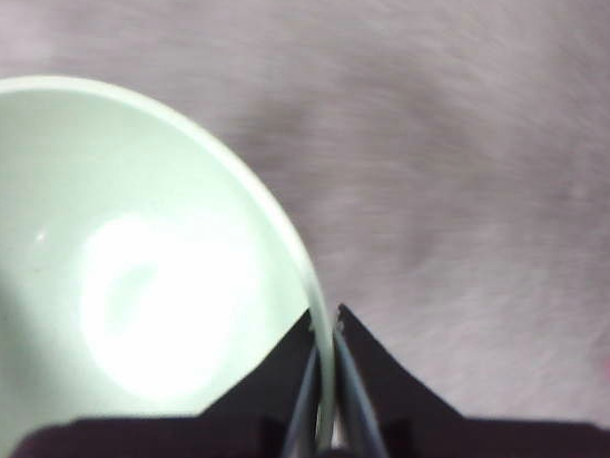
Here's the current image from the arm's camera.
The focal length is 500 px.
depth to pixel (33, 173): 14.8 cm
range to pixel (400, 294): 21.5 cm
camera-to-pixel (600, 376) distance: 18.6 cm
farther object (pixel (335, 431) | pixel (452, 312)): pixel (452, 312)
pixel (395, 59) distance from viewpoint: 22.9 cm
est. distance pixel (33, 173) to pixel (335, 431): 11.0 cm
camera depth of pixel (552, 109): 20.3 cm
